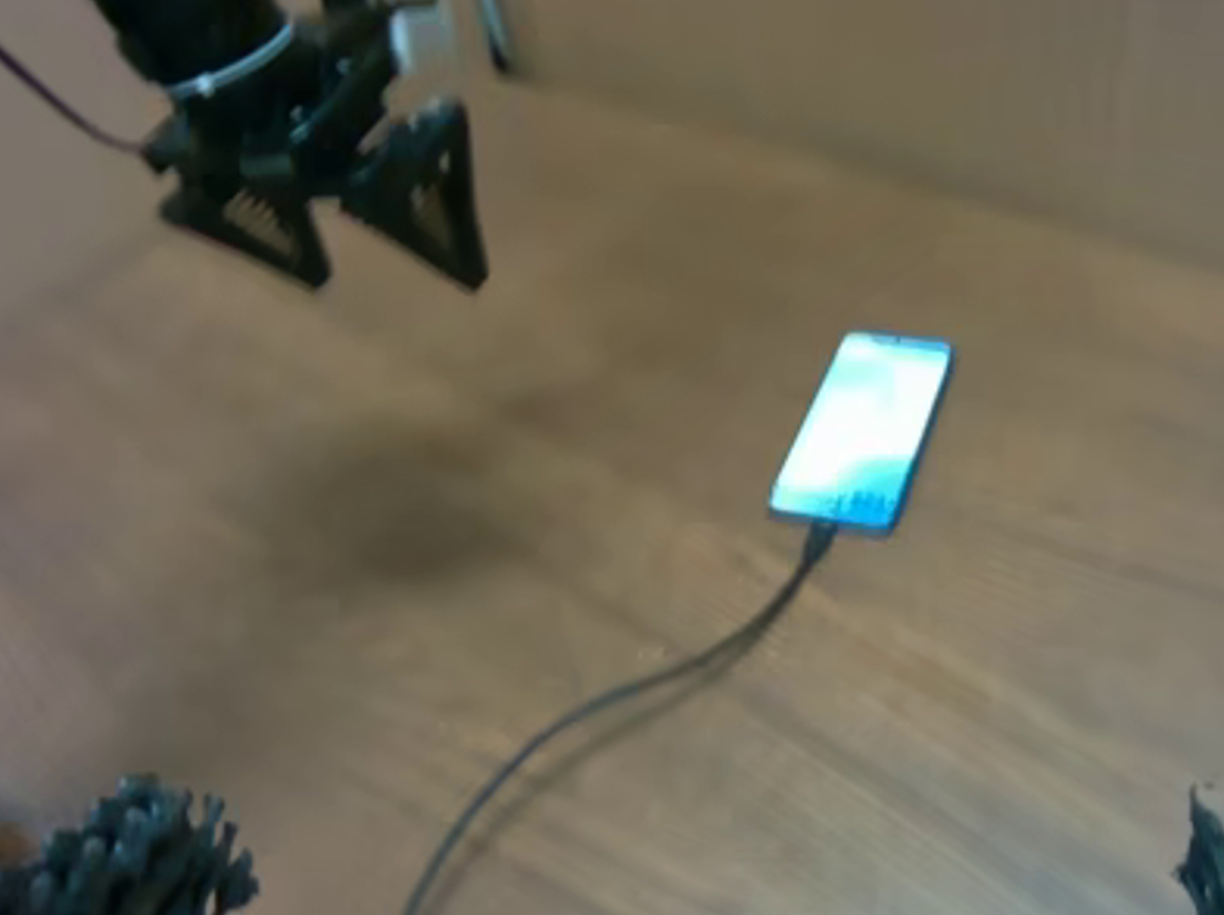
Input: Determine the physical width of the phone.
Output: approximately 7.3 centimeters
